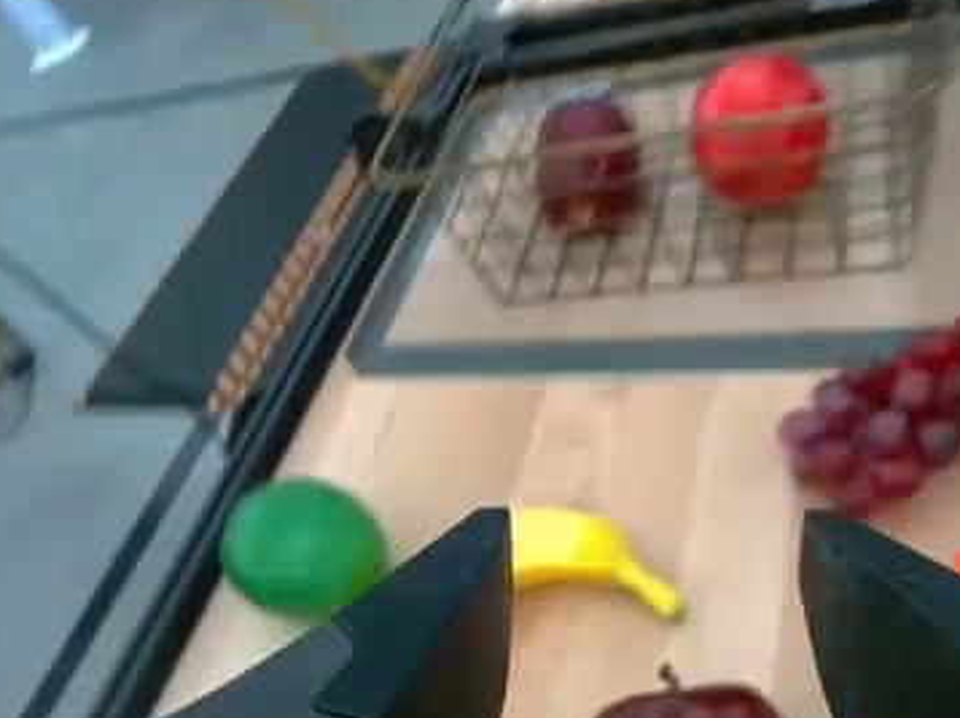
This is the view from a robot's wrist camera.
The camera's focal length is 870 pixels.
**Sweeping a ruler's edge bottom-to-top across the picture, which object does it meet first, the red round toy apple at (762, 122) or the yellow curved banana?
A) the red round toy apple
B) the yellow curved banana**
B

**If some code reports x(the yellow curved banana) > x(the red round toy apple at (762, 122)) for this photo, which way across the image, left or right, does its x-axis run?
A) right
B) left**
B

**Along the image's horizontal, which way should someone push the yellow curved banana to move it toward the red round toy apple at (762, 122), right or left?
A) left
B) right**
B

